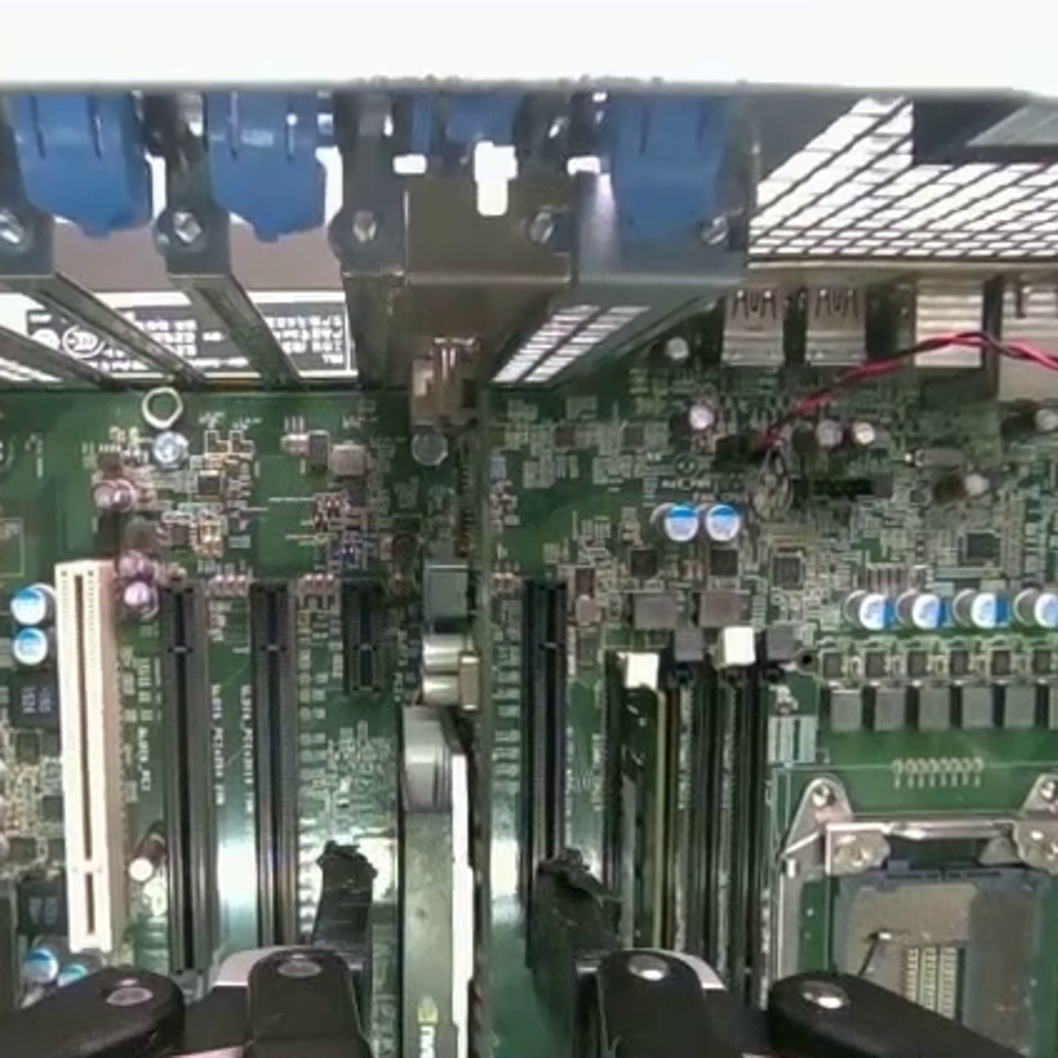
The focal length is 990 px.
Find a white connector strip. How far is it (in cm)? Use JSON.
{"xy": [88, 639], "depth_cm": 21.2}
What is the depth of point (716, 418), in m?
0.222
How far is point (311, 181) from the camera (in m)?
0.103
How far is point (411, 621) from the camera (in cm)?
22.5
